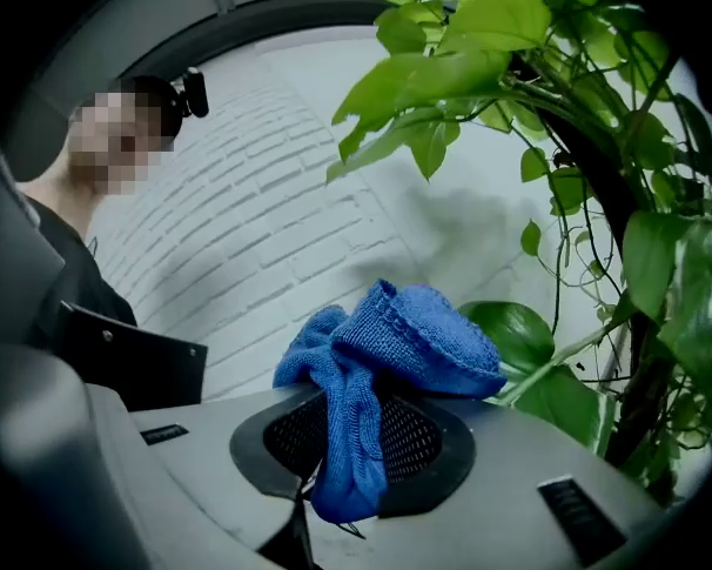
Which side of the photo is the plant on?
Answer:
On the right side
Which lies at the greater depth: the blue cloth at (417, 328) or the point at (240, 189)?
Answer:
The point at (240, 189)
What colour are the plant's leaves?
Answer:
Green
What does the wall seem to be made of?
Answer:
The wall seems to be made of painted bricks.
